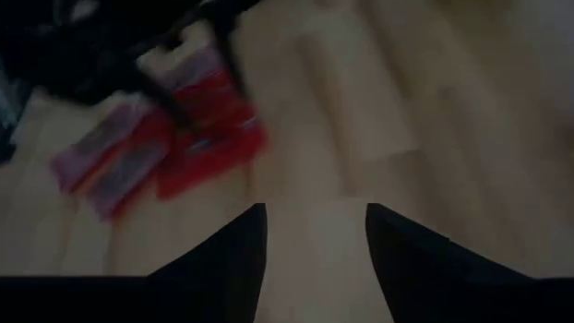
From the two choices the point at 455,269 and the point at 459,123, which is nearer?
the point at 455,269

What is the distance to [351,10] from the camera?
0.33 metres

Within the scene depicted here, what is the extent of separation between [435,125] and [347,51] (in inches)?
4.79

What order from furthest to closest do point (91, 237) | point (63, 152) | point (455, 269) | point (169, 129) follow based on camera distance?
point (63, 152) > point (169, 129) > point (91, 237) > point (455, 269)

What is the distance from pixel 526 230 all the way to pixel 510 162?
4.7 cm

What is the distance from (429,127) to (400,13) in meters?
0.15

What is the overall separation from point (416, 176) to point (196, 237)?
17.9 centimetres

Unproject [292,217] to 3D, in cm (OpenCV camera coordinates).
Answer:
(0.5, 4.3, 22.9)

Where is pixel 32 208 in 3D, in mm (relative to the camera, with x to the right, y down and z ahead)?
(-277, 51, 327)

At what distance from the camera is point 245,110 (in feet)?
0.98

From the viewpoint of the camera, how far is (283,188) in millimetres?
244

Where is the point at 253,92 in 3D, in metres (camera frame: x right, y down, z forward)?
(-0.035, -0.071, 0.313)

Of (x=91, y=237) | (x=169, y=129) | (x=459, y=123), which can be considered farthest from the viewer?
(x=169, y=129)

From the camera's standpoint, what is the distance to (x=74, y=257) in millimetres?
275

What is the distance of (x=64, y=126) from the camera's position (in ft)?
1.28

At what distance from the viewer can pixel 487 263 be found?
0.06 metres

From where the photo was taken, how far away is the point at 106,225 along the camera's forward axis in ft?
0.93

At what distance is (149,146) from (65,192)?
109mm

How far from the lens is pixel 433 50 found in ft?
0.88

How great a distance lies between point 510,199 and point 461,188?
1.12 inches

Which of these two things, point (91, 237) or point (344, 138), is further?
point (91, 237)

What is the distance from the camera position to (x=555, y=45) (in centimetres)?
23.4

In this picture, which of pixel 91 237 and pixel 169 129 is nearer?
pixel 91 237
